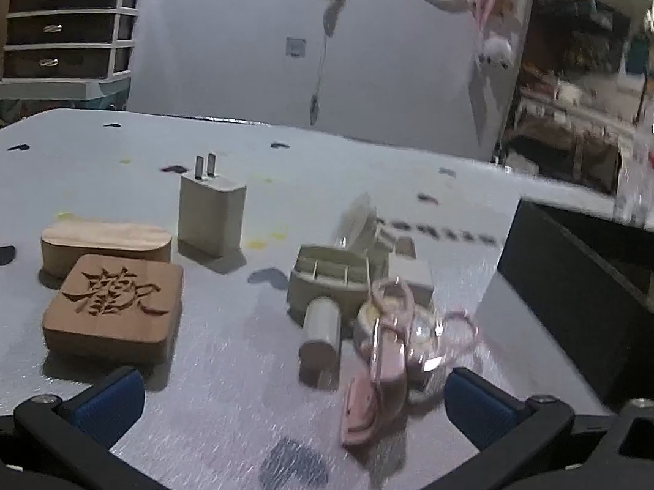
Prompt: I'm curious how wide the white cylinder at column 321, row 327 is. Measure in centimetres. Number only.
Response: 1.9

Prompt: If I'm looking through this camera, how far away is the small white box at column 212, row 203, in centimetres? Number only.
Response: 29.9

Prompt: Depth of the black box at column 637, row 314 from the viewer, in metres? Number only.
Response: 0.198

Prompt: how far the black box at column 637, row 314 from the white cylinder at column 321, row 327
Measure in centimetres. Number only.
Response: 17.7

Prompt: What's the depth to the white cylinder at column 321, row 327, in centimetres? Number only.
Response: 23.0

